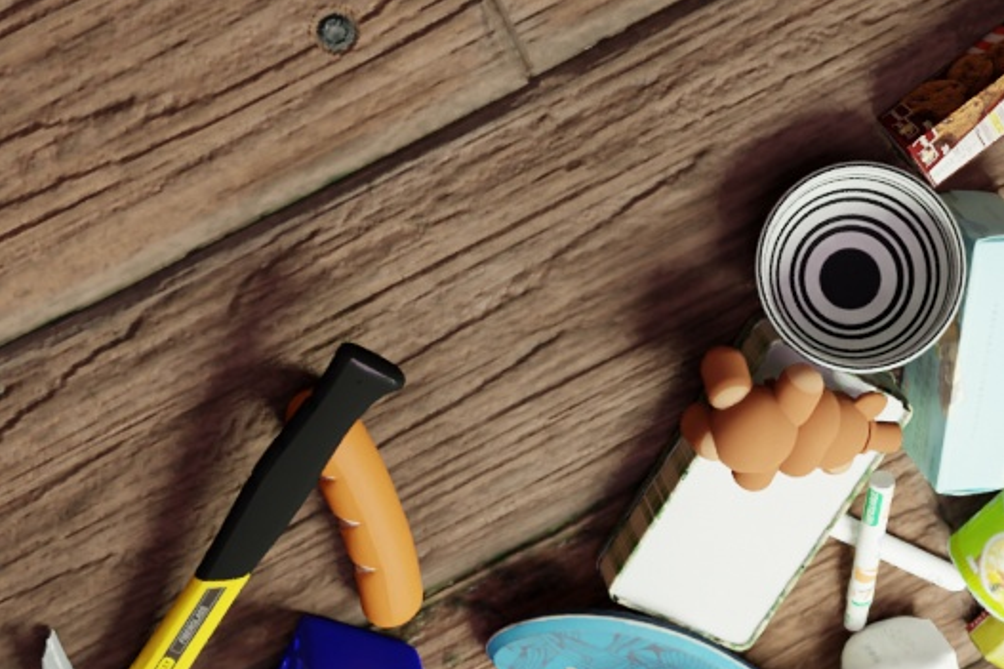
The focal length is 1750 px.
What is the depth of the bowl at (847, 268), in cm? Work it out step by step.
Opposite edges: (753, 267), (967, 267)
Real size parallel to the image plane ≈ 12.5 cm
Size in pixels = 967 - 753 = 214 px
Distance from the camera = focal length × real size / size in pixels = 1750 × 12.5 / 214 = 102.2 cm
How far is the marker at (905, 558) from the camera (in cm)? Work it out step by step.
Opposite edges: (834, 523), (965, 584)
Real size parallel to the image plane ≈ 9.7 cm
Size in pixels = √((965 - 834)² + (584 - 523)²) = 145 px
Distance from the camera = focal length × real size / size in pixels = 1750 × 9.7 / 145 = 117.1 cm
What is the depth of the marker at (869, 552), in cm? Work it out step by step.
Opposite edges: (882, 471), (850, 633)
Real size parallel to the image plane ≈ 10.8 cm
Size in pixels = √((882 - 850)² + (633 - 471)²) = 165 px
Distance from the camera = focal length × real size / size in pixels = 1750 × 10.8 / 165 = 114.5 cm
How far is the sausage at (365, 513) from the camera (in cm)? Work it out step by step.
Opposite edges: (341, 440), (406, 625)
Real size parallel to the image plane ≈ 11.5 cm
Size in pixels = √((406 - 341)² + (625 - 440)²) = 196 px
Distance from the camera = focal length × real size / size in pixels = 1750 × 11.5 / 196 = 102.7 cm
